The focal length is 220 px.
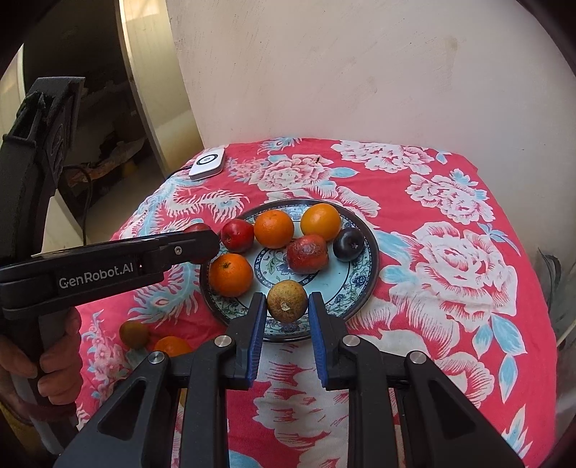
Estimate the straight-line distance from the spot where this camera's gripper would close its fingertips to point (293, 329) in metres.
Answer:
0.02

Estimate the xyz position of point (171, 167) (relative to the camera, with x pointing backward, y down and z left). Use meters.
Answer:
(-1.345, -0.524, 0.830)

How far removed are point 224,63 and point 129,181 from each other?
2486mm

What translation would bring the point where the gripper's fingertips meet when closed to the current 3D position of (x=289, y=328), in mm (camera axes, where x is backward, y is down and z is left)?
(-11, 21, 0)

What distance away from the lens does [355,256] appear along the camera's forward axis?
167mm

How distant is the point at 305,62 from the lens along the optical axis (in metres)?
0.28

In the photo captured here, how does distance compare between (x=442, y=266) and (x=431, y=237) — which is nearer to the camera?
(x=442, y=266)

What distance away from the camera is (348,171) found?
0.960 ft

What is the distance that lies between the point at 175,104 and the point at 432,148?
1.61m

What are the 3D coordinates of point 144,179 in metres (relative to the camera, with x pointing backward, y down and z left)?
(-1.929, -0.668, 1.535)

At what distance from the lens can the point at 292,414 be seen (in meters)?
0.10

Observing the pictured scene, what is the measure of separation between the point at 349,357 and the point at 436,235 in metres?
0.17

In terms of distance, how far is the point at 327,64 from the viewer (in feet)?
0.91

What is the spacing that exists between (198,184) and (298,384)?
323mm

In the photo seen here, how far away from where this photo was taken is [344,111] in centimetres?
33.2

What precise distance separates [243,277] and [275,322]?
39 mm

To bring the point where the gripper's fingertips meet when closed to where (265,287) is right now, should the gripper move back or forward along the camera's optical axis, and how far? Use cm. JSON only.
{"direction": "forward", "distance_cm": 4.3}

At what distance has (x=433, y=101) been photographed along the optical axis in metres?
0.26

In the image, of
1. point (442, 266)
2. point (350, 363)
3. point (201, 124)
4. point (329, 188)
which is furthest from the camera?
point (201, 124)

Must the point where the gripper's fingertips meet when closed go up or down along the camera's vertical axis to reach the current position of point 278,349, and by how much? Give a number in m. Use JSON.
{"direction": "down", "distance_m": 0.035}

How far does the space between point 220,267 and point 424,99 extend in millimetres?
398

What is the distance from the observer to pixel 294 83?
12.45 inches

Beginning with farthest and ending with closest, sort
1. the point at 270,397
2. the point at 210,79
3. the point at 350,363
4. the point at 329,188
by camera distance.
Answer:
the point at 210,79
the point at 329,188
the point at 270,397
the point at 350,363

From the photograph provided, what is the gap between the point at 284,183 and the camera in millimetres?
290

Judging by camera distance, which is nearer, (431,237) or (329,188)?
(431,237)

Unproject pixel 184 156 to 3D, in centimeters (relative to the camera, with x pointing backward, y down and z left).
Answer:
(-141.8, -62.9, 76.8)

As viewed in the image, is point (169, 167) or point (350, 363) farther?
point (169, 167)
